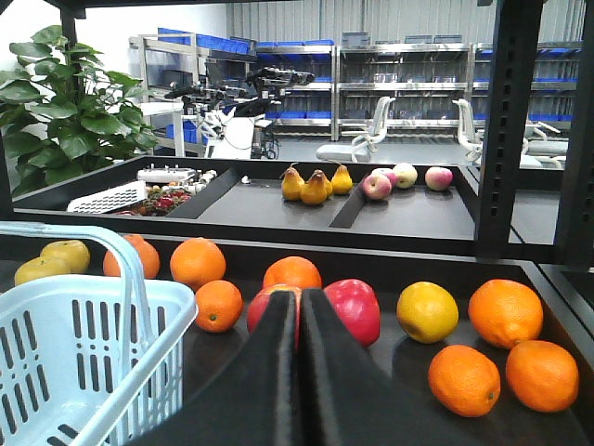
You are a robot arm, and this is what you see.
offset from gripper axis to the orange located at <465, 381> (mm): 177 right / 270 down
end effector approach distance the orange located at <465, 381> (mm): 283
